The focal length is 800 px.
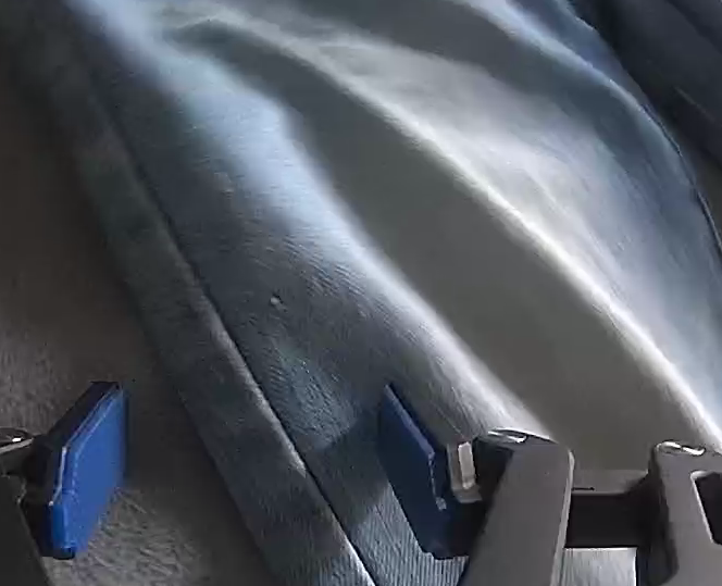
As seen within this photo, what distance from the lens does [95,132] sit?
0.176 metres

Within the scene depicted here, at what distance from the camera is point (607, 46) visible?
0.978 ft

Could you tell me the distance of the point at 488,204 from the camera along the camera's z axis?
0.573 feet

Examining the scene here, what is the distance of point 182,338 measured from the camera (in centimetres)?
15.6

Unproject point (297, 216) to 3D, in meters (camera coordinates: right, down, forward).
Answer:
(-0.013, -0.015, 0.159)

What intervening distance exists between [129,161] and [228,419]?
0.065 m

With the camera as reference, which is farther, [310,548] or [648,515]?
[310,548]

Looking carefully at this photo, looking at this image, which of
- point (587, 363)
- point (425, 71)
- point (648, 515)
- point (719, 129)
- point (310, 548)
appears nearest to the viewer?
point (648, 515)

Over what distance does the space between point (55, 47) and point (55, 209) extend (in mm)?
42

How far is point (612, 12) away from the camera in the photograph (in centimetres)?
28.7

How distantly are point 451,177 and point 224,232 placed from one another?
0.051 meters

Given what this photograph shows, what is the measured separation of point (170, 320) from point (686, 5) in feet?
0.777

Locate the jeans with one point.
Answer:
(371, 69)

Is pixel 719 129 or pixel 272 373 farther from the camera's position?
pixel 719 129

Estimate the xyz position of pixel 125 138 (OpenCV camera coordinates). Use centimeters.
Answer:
(-5.3, -3.4, 17.4)

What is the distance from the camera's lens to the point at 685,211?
0.248m

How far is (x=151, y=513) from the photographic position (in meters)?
0.148

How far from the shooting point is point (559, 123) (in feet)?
0.783
